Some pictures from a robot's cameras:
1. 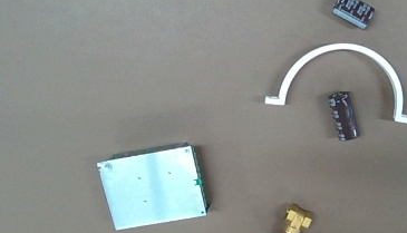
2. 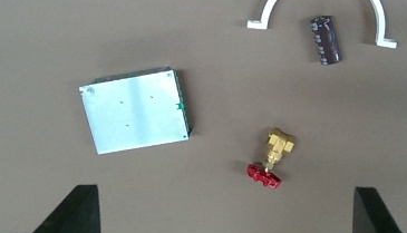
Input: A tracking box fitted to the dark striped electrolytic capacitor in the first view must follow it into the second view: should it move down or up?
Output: up
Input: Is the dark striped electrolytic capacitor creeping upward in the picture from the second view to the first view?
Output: no
